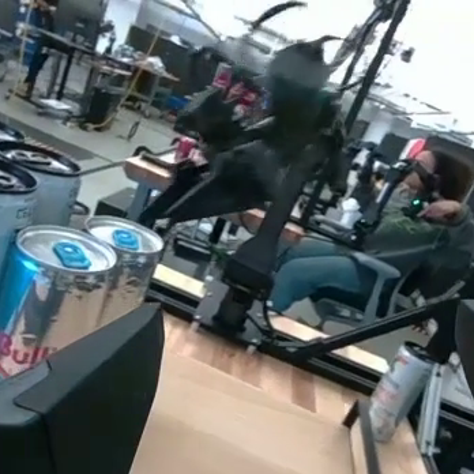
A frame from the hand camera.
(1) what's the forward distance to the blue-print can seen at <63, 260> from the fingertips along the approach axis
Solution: 11.8 cm
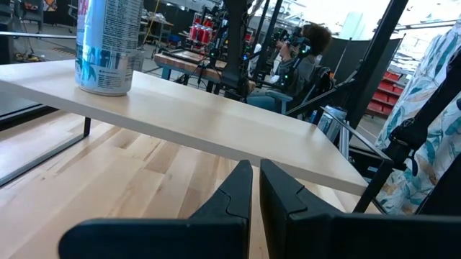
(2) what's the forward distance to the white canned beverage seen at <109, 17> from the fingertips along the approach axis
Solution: 15.1 cm
